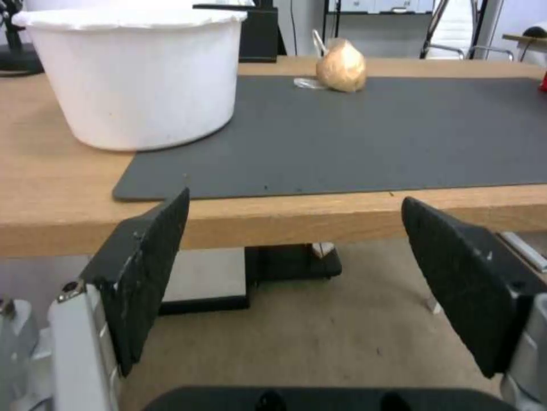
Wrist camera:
3D distance between the point at column 300, row 128 and the point at column 217, row 225 (cm): 17.3
camera proximity the point at column 217, row 225 vs the point at column 155, row 268: point at column 155, row 268
sensor-to-point at column 344, row 285 distance (cm): 129.8
point-to-point distance the point at column 344, row 285–the point at column 413, row 43 (cm): 270.6
sensor-to-point at column 199, row 35 distance (cm): 25.6
further back: the point at column 413, row 43 or the point at column 106, row 162: point at column 413, row 43
